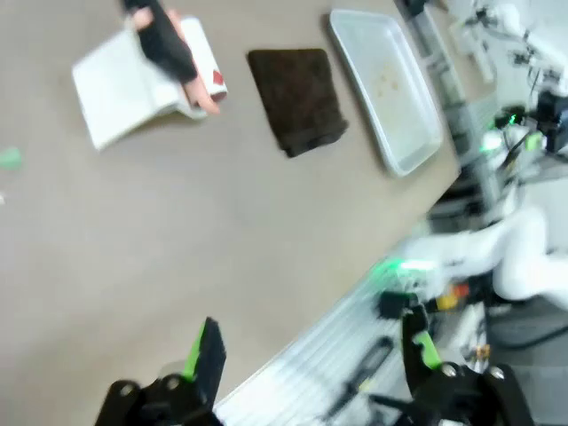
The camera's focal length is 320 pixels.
Tell me the distance between the camera and point (132, 69). In cm, please. No need to be exact. Answer in a sentence.
Its depth is about 27 cm.

distance from camera to point (268, 395), in cm? No need to be exact. Answer in a sentence.
Its depth is about 56 cm.

How far is point (132, 69) from point (283, 404), in cm? No need to be exact. Tell me briefly.
~62 cm

Q: distance between point (268, 395) and point (518, 214), in cm? No need to be exact. Tell me briefly.
About 81 cm.

Could you check which is nearer to the camera, point (256, 397) or point (4, 201)? Answer in a sentence.
Point (4, 201) is closer.

Say the depth of point (283, 404). In cm, please. No need to be exact. Answer in a sentence.
The camera is 58 cm from point (283, 404).

